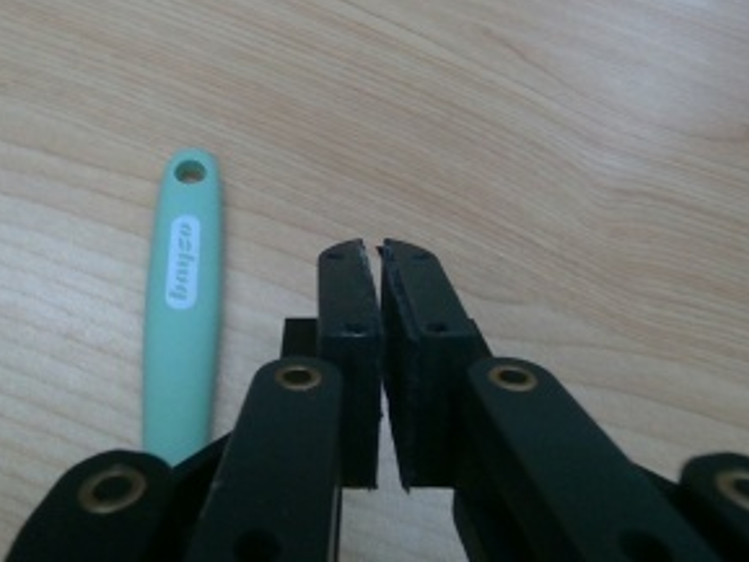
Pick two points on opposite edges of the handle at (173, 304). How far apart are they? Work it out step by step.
Actual span ≈ 1.7 cm
Edges: (146, 304), (222, 306)
Apparent span = √((222 - 146)² + (306 - 304)²) = 76 px
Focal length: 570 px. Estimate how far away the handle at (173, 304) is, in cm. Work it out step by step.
Depth = focal length × actual span / apparent span = 570 × 1.7 / 76 = 12.8 cm
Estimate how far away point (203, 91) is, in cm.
16.7
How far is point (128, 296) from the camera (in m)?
0.137
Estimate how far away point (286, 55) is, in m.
0.178
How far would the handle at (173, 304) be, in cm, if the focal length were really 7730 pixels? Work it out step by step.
Depth = focal length × actual span / apparent span = 7730 × 1.7 / 76 = 172.9 cm
